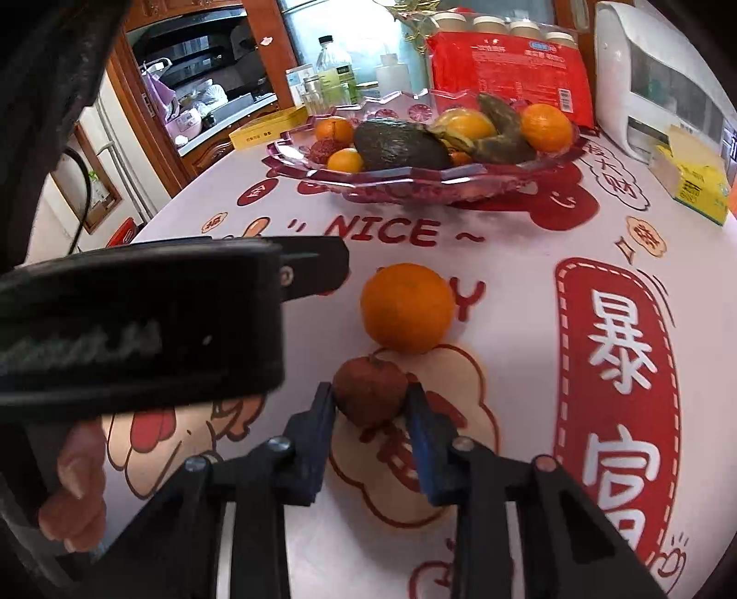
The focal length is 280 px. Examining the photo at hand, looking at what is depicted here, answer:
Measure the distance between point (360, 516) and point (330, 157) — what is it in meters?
0.244

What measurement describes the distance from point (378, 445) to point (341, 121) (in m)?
0.267

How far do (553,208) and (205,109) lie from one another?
1.674 m

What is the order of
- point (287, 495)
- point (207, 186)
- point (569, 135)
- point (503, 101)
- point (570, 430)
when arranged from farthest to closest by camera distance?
point (207, 186) > point (503, 101) > point (569, 135) > point (570, 430) > point (287, 495)

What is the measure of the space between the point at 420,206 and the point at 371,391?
0.167 metres

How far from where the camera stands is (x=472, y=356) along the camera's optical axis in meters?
0.136

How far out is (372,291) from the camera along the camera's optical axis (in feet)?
0.431

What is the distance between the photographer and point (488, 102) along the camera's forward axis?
19.5 centimetres

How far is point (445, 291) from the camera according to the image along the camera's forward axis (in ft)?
0.416

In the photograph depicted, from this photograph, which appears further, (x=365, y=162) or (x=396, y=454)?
(x=365, y=162)

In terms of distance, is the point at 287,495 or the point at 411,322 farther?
the point at 411,322

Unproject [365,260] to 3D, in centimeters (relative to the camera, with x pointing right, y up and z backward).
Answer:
(-0.3, 4.0, -19.3)

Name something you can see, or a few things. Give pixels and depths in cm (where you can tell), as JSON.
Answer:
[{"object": "red glass fruit tray", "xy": [414, 177]}, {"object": "loose orange", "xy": [408, 306], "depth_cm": 12.1}, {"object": "brown-red lychee", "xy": [371, 392], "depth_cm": 11.2}]

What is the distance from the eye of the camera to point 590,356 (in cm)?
11.8

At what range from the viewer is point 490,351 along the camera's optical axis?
5.32 inches

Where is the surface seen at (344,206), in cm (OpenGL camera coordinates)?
(-2.3, 10.0, -24.2)

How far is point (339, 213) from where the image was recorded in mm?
237

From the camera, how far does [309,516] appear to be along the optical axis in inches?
4.08
